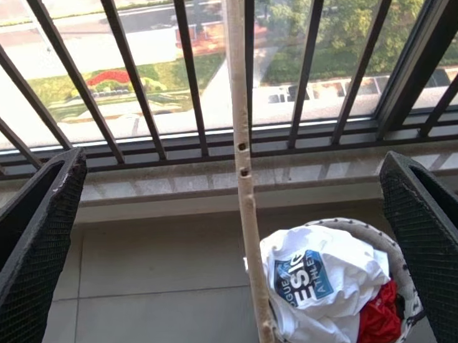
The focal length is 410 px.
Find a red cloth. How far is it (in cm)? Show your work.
Location: (379, 322)
Edges: (360, 312), (400, 317)
Size in pixels = √((400 − 360)² + (317 − 312)²) = 40 px
True size ≈ 9.6 cm
Depth = focal length × true size / size in pixels = 410 × 9.6 / 40 = 98.4 cm
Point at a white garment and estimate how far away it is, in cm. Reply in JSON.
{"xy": [329, 279], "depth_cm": 92.1}
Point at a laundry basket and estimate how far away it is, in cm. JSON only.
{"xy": [347, 223], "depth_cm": 106.2}
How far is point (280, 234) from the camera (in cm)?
104.0
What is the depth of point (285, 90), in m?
1.00
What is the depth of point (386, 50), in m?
0.92
